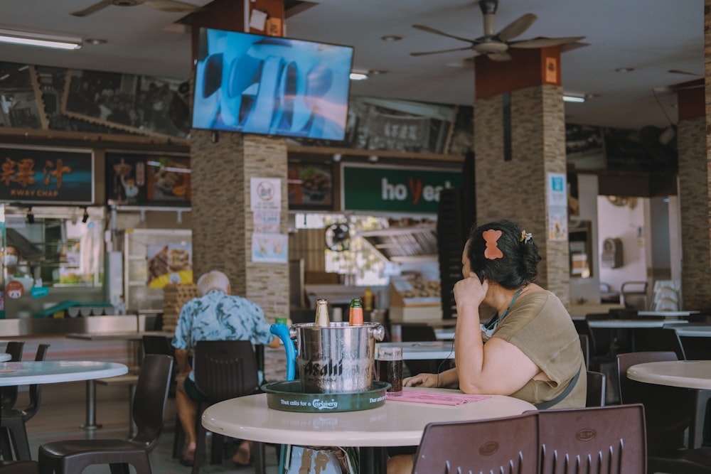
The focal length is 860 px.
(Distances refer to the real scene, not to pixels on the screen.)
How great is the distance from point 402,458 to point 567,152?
38.1 feet

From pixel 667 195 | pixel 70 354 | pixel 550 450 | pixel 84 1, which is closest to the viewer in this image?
pixel 550 450

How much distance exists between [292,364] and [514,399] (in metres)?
0.65

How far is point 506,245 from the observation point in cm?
277

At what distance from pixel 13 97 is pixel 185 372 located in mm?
4662

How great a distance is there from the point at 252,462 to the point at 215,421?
385cm

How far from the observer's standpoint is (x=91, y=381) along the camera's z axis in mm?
7113

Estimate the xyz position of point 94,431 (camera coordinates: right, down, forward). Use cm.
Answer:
(-221, 164, 728)

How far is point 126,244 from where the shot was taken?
428 inches

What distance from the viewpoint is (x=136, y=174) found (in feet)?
34.2

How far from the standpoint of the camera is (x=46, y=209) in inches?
405

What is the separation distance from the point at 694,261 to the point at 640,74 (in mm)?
2749

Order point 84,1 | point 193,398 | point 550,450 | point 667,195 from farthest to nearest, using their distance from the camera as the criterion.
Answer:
point 667,195 → point 84,1 → point 193,398 → point 550,450

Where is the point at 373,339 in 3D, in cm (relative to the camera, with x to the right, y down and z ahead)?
(5, 28, 239)

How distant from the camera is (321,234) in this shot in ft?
49.9

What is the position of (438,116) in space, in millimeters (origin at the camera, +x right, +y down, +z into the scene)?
(1181, -1713, 12281)

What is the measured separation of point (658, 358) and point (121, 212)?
8131 millimetres

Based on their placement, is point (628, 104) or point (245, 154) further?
point (628, 104)

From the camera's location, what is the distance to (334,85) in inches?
298

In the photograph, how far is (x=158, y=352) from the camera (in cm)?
640

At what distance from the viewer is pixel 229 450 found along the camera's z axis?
625cm

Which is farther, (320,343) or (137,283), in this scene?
(137,283)
